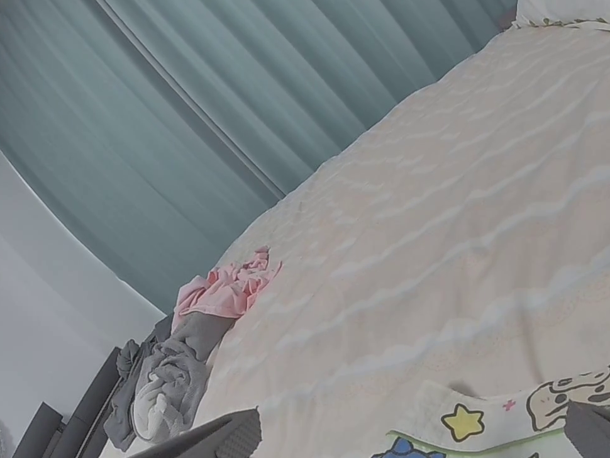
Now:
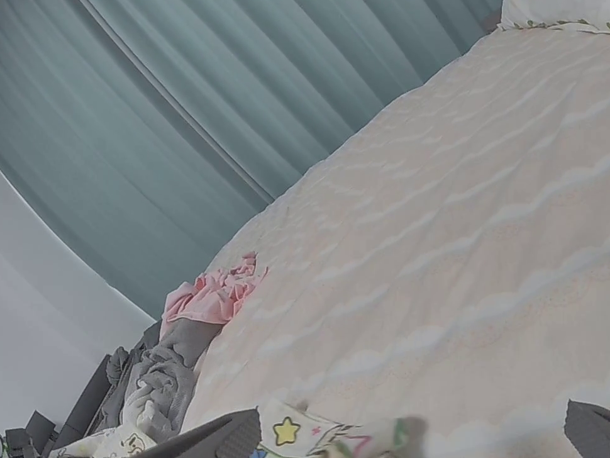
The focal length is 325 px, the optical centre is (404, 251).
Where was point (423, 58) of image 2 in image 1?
[437, 56]
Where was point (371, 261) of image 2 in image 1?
[392, 256]
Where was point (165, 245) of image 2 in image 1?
[175, 239]
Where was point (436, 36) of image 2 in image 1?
[450, 34]
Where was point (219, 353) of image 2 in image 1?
[233, 347]
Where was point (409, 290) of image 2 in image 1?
[433, 285]
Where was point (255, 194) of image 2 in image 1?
[266, 190]
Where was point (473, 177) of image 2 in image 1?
[495, 173]
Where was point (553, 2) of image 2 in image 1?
[571, 0]
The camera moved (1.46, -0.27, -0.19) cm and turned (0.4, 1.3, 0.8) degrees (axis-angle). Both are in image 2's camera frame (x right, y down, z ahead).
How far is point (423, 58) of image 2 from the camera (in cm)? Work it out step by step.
Match in image 1: (437, 56)
Lens distortion: too large to triangulate
Depth ≈ 128.3 cm
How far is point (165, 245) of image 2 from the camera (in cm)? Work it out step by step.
Match in image 1: (175, 239)
Lens distortion: too large to triangulate
Depth ≈ 181.2 cm
